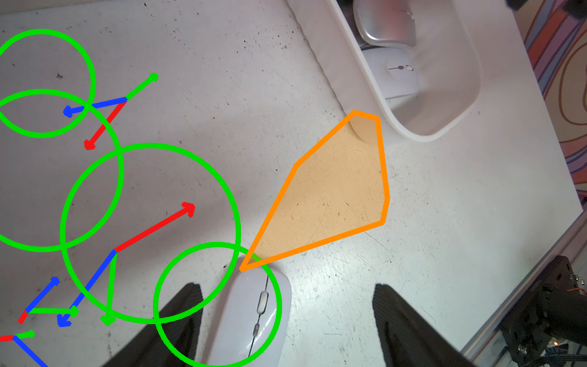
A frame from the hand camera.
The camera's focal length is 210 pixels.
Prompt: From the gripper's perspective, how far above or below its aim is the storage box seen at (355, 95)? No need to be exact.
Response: Up: 7cm

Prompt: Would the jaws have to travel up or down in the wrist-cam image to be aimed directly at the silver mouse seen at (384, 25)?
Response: Up

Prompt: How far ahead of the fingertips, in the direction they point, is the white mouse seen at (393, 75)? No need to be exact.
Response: Approx. 20cm

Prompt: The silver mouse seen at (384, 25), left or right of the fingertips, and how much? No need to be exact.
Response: Right: 10cm

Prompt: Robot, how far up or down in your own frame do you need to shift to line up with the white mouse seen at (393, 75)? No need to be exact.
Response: Up: 8cm

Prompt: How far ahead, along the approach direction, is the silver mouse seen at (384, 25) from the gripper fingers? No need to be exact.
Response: Approx. 20cm

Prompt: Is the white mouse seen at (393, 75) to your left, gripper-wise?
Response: Nope

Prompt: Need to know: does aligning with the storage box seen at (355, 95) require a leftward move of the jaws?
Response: Nope

